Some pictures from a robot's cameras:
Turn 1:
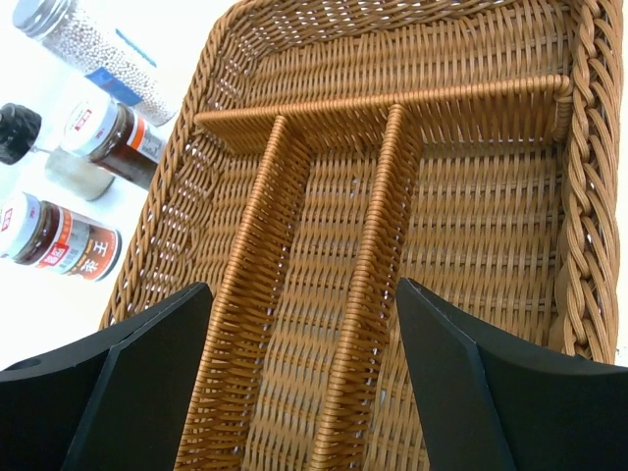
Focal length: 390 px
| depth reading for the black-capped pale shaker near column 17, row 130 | 37 cm |
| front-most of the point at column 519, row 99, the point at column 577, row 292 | the point at column 577, row 292 |
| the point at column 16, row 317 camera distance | 44 cm |
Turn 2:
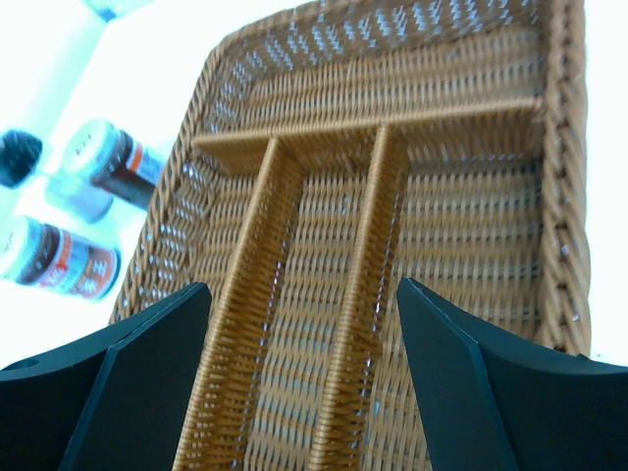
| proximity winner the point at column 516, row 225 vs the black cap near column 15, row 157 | the point at column 516, row 225 |
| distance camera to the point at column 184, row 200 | 33 cm |
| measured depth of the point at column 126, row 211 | 43 cm |
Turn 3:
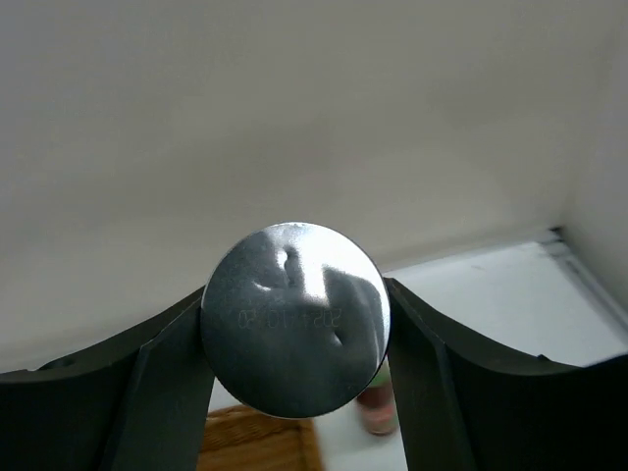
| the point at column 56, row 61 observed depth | 38 cm |
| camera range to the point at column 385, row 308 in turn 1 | 23 cm |
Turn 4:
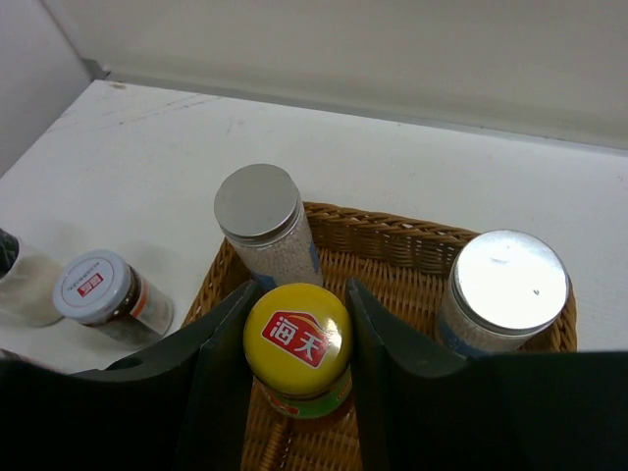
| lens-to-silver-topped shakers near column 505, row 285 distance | 20 cm |
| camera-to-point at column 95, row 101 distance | 61 cm |
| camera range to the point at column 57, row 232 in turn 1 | 34 cm |
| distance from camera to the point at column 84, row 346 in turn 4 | 39 cm |
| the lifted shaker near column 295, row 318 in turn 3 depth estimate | 11 cm |
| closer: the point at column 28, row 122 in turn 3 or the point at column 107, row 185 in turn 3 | the point at column 28, row 122 in turn 3 |
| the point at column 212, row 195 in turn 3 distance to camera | 52 cm |
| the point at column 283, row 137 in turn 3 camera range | 48 cm |
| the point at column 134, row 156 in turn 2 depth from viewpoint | 35 cm |
